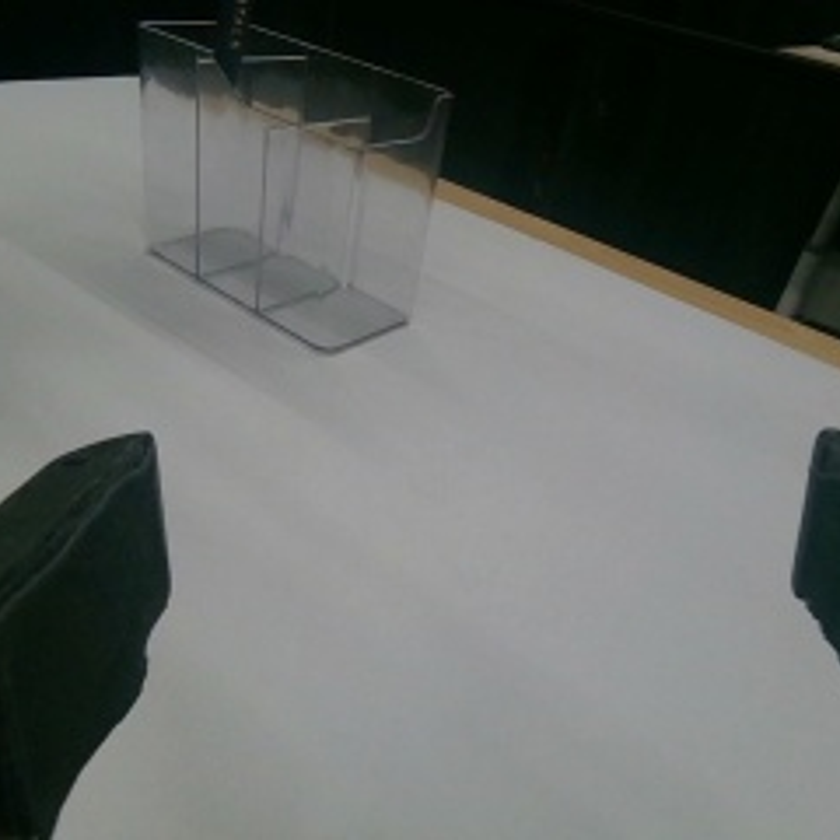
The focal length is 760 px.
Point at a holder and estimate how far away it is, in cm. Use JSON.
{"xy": [288, 173], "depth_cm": 28.4}
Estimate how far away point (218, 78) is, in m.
0.291
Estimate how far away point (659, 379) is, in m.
0.347
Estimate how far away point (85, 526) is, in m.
0.073
